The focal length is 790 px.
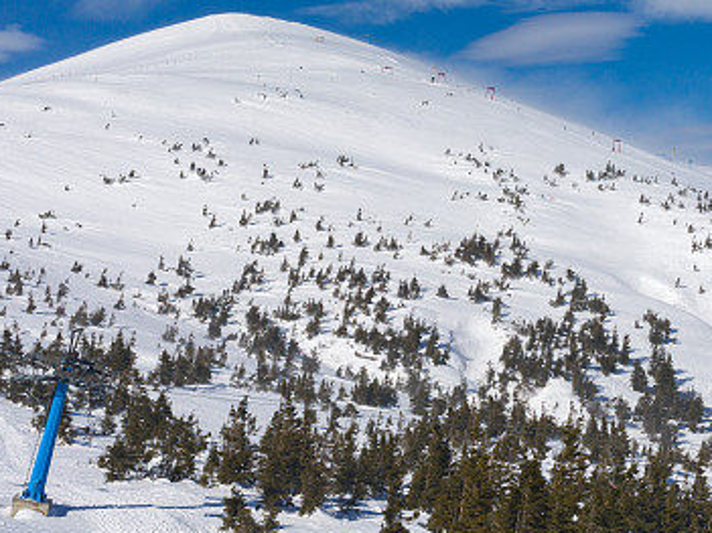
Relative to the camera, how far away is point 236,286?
223ft

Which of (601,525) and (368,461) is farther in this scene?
(368,461)

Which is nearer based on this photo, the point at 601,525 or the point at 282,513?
the point at 601,525

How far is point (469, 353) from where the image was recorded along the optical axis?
196 feet

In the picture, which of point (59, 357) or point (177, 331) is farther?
point (177, 331)

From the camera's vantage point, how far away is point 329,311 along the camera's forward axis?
64694mm

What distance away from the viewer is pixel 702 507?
28.4 metres

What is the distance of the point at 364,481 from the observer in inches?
1300

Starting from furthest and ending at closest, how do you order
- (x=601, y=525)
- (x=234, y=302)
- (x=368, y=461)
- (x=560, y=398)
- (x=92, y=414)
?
(x=234, y=302) → (x=560, y=398) → (x=92, y=414) → (x=368, y=461) → (x=601, y=525)

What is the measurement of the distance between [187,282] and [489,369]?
26170 millimetres

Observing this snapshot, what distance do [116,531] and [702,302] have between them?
6125 centimetres

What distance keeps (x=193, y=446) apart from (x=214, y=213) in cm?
5447

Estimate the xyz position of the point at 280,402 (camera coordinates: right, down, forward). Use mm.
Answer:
(-3847, 7666, 48789)

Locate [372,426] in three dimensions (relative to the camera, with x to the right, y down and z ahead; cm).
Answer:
(107, 762, 3987)

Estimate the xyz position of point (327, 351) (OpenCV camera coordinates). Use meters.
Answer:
(-1.58, 5.95, 59.23)

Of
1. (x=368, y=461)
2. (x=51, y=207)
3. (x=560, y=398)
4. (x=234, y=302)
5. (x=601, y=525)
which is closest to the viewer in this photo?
(x=601, y=525)

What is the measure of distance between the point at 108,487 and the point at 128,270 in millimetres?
41784

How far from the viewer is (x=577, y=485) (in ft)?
76.5

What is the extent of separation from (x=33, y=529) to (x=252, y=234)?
59.7 meters

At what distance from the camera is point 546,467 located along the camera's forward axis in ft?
133

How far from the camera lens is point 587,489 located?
24.1 meters

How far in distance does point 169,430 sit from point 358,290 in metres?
33.8

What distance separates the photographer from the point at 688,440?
161 feet
